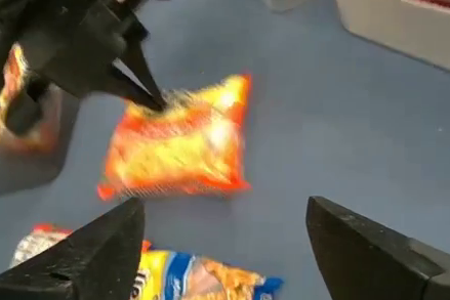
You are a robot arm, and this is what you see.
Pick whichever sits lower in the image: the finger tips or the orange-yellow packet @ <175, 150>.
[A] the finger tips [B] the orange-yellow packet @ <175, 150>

A

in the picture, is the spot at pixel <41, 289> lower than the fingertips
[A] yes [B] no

A

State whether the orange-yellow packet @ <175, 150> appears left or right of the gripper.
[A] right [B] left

B

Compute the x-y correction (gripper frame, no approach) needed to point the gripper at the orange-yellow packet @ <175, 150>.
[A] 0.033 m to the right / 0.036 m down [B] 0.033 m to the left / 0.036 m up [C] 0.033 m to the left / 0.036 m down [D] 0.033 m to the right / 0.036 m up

C

